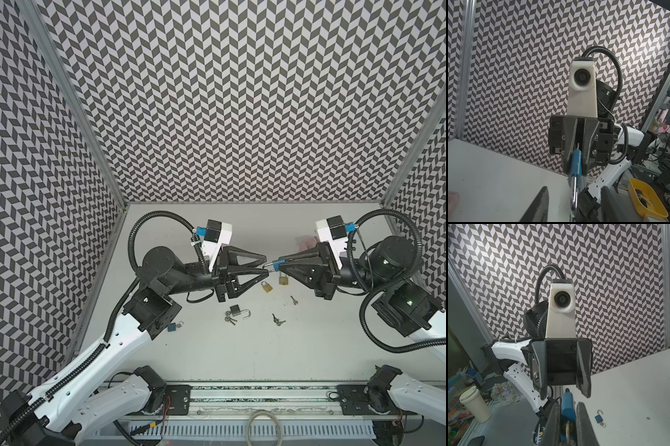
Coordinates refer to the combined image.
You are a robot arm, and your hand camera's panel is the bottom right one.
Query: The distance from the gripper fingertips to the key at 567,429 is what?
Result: ~3.1 cm
